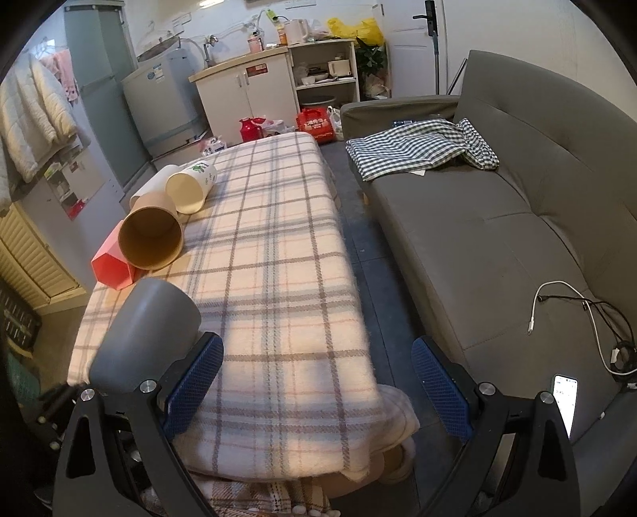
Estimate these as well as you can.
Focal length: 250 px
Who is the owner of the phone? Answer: The photo cannot show that.
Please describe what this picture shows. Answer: A two-jawed gripper with blue pads is held in a room with a plaid-covered table bearing several cups, a grey sofa with a checked cloth and a phone on it, and a washing machine and white cabinet in the background.
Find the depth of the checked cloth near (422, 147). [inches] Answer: Maybe 27.8 in.
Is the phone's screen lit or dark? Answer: The phone's screen is lit.
